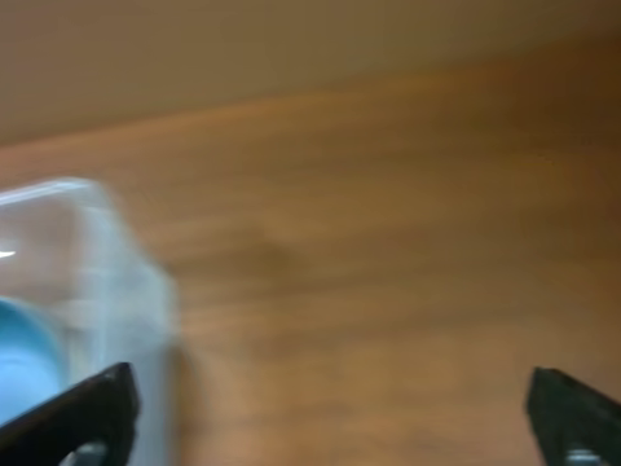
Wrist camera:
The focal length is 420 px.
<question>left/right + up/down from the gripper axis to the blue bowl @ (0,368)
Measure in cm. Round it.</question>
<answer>27 cm left and 16 cm down</answer>
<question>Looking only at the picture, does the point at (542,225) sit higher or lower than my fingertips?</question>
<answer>Higher</answer>
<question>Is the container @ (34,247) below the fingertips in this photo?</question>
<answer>No</answer>
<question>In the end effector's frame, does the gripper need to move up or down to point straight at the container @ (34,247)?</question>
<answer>Down</answer>
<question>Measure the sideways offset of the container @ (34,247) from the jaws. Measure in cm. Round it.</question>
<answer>24 cm left</answer>
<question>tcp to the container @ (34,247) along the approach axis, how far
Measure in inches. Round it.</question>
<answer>Roughly 8 in</answer>
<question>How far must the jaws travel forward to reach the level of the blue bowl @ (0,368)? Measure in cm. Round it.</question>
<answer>Roughly 18 cm</answer>
